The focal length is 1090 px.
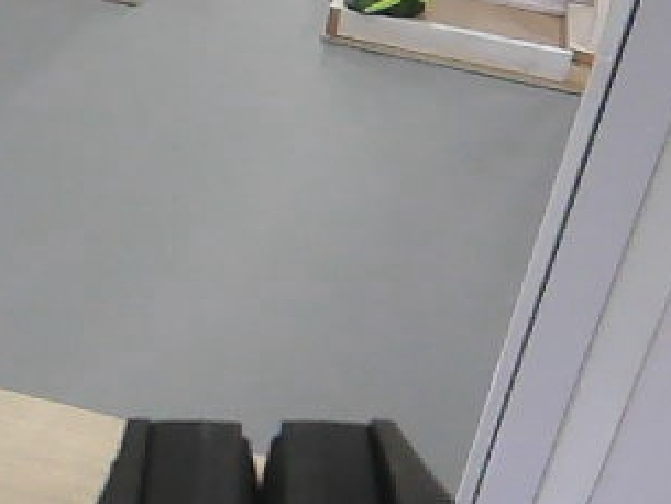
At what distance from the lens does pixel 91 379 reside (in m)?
1.57

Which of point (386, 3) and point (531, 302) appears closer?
point (531, 302)

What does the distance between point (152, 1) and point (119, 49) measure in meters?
0.36

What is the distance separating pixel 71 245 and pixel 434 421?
0.69 m

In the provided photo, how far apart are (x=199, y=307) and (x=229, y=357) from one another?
13.1 cm

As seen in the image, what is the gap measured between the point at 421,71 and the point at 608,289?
2198mm

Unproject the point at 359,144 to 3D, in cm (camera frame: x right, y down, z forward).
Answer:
(5.0, -23.3, 234.4)

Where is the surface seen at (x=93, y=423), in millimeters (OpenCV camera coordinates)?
(-332, 235, 1475)

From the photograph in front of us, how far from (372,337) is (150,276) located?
385 mm

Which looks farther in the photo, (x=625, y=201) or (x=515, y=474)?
(x=515, y=474)

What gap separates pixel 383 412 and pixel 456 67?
4.529ft

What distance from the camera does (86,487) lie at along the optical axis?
1.39 meters

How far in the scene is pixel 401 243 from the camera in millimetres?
2033

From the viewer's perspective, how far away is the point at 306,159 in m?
2.25

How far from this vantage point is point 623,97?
52.6cm

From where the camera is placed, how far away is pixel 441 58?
2.81 metres

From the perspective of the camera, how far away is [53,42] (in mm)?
2543

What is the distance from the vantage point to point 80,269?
1789 millimetres

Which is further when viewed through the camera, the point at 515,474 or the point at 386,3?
the point at 386,3

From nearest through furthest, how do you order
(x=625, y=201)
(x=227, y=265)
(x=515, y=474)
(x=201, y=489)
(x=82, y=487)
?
(x=201, y=489) < (x=625, y=201) < (x=515, y=474) < (x=82, y=487) < (x=227, y=265)

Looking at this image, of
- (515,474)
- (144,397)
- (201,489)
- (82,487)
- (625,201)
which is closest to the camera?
(201,489)

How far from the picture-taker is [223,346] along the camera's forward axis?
168.7 cm

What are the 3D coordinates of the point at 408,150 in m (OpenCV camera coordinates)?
(0.154, -0.219, 2.352)
